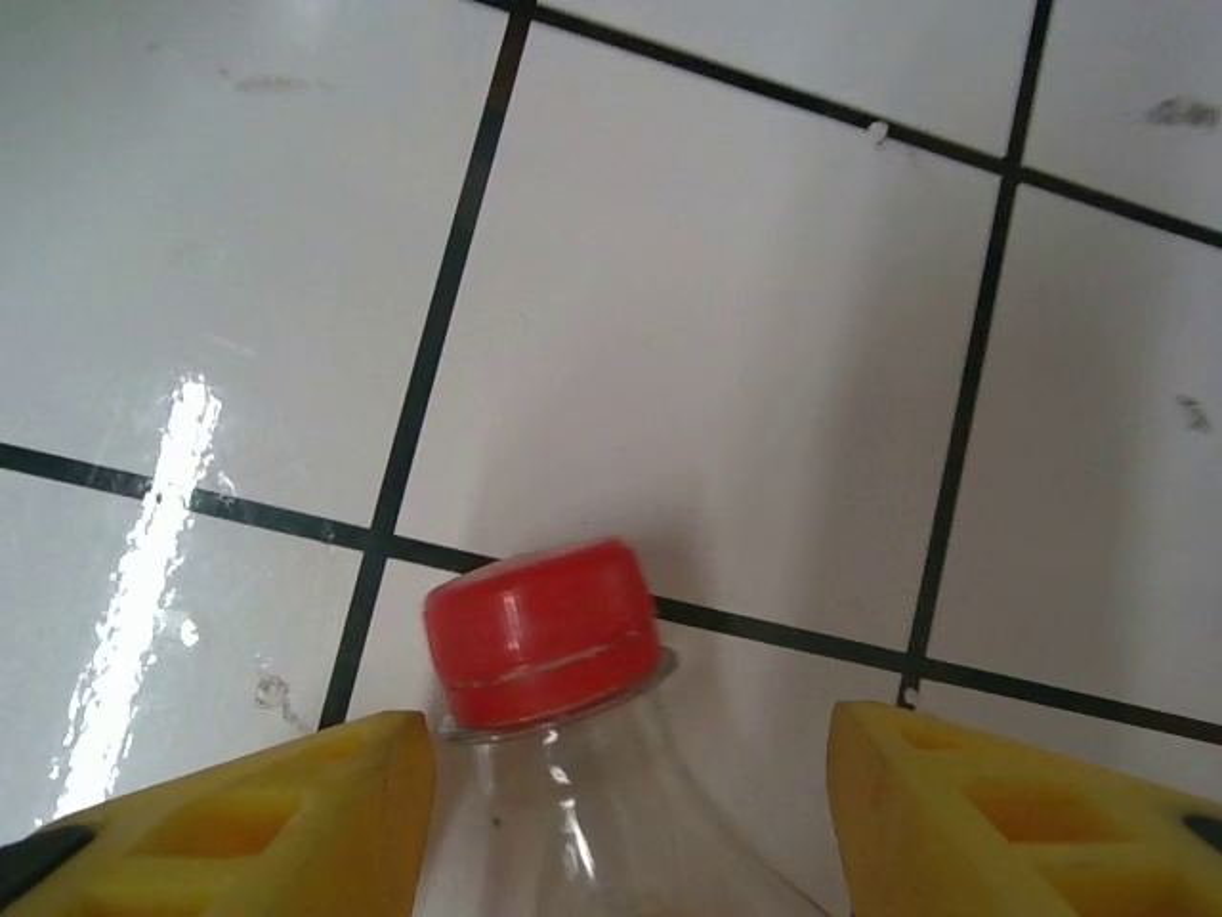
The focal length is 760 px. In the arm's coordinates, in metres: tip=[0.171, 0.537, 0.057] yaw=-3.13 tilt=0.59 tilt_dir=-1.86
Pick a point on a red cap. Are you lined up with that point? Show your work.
Red cap: at (537, 635)
Spot straight below the gripper: (612, 726)
Gap right in the picture: about -0.010 m
Gap up in the picture: about 0.013 m
Picture right, in the arm's axes = (cos(yaw), sin(yaw)) = (cos(-3.13), sin(-3.13)) = (-1.000, -0.012)
Picture up, in the arm's axes = (-sin(yaw), cos(yaw)) = (0.012, -1.000)
Move = gap right * picture right + gap up * picture up = -0.010 * (-1.000, -0.012) + 0.013 * (0.012, -1.000) = (0.010, -0.013) m
New position = tip + move = (0.171, 0.537) + (0.010, -0.013) = (0.181, 0.524) m
Distance to move = sqrt(0.010^2 + (-0.013)^2) = 0.016 m
Lined up (within 0.02 m)? 0.016 < 0.02, so yes
